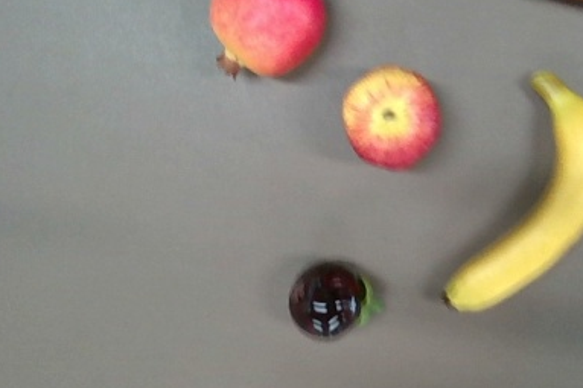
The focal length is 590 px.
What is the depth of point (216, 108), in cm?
46.8
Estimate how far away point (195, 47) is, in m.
0.46
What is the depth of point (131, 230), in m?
0.50
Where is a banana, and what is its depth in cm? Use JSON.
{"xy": [567, 210], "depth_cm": 43.5}
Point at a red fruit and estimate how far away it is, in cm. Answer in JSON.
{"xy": [265, 5], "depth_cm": 38.1}
